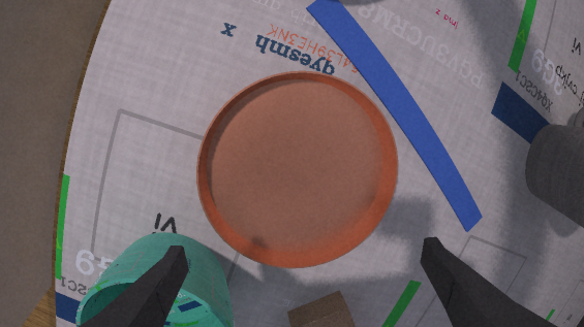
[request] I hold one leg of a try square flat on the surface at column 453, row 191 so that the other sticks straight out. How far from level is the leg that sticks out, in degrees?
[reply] 90 deg.
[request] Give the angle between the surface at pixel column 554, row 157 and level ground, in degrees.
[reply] 85 deg.
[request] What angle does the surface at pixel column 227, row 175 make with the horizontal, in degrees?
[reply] 0 deg.
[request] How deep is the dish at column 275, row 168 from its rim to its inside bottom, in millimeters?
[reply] 15 millimetres.
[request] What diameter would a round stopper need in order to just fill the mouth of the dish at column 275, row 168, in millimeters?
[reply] 128 millimetres.
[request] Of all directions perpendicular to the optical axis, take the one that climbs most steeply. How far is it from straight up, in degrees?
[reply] 74 deg.
